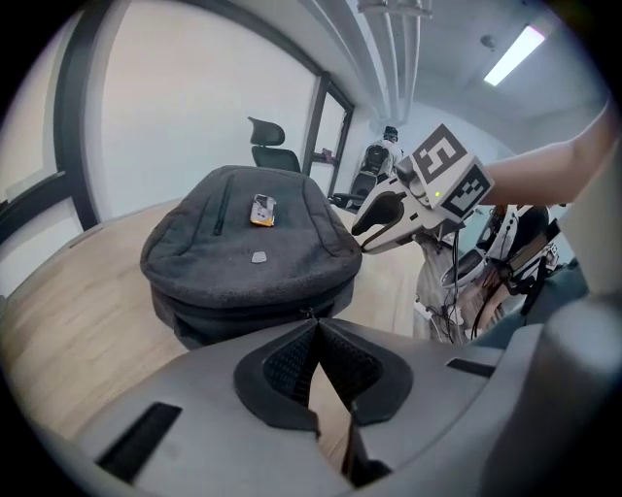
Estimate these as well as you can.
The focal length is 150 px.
how far away is the surface at 400,133 from the camera in this shot
Report lengths in inches. Number only.
Answer:
80.7
Which of these is closer to the viewer: the surface at 276,216 or the surface at 423,294?
Answer:
surface at 276,216
Could you estimate how much farther the surface at 400,129 is from the camera than the surface at 419,311 (inches)? Number only.
Answer:
33.5
Give me the depth of the surface at 196,252. Report lengths in inches. Number only.
Answer:
6.4
